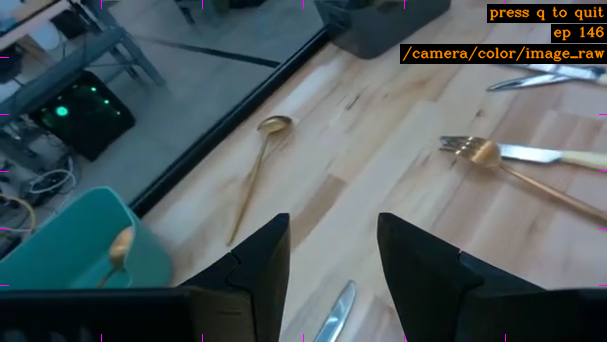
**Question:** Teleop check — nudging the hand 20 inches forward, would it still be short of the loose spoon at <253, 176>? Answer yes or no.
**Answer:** no

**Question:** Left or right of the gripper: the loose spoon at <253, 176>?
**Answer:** left

